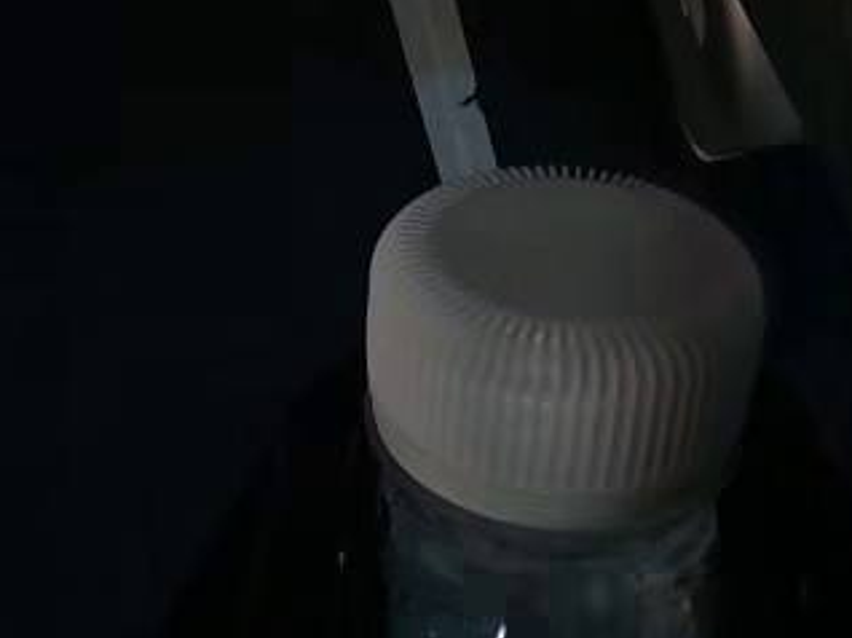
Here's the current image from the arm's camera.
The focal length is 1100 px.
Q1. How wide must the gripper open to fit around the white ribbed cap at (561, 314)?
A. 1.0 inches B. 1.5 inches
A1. A. 1.0 inches

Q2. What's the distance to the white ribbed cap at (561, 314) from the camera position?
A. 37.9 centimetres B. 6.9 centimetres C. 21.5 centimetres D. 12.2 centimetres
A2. B. 6.9 centimetres

